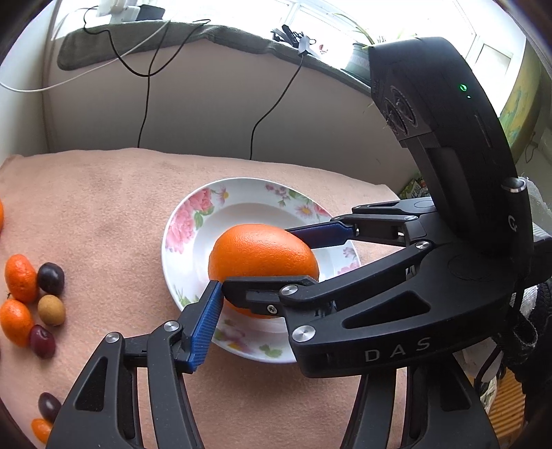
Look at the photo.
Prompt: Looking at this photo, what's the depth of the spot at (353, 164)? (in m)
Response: I'd estimate 0.569 meters.

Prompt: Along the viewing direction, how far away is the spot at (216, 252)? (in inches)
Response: The spot at (216, 252) sits about 5.0 inches away.

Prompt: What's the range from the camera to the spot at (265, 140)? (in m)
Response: 0.428 meters, roughly.

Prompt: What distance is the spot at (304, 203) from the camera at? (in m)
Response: Close to 0.231 meters.

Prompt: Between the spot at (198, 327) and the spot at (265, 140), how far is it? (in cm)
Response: 42.2 centimeters

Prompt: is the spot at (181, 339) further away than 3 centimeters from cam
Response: yes

